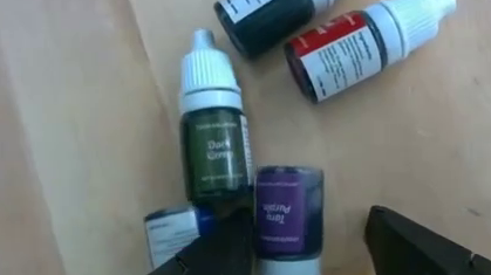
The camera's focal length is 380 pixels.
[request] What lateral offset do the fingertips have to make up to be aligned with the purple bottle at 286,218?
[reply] 0.4 inches left
